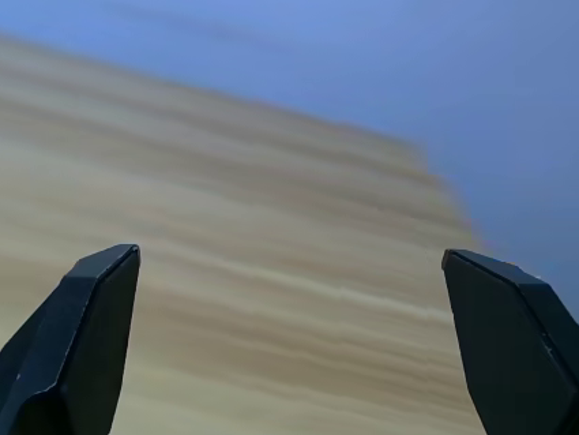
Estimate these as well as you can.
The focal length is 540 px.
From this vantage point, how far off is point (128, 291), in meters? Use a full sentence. Looking through the camera, point (128, 291) is about 0.116 m away.
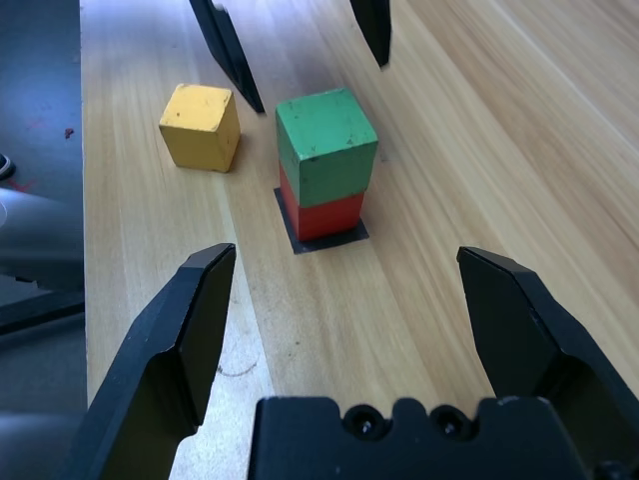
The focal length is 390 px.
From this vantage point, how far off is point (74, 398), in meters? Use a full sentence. Looking through the camera, point (74, 398) is about 0.875 m away.
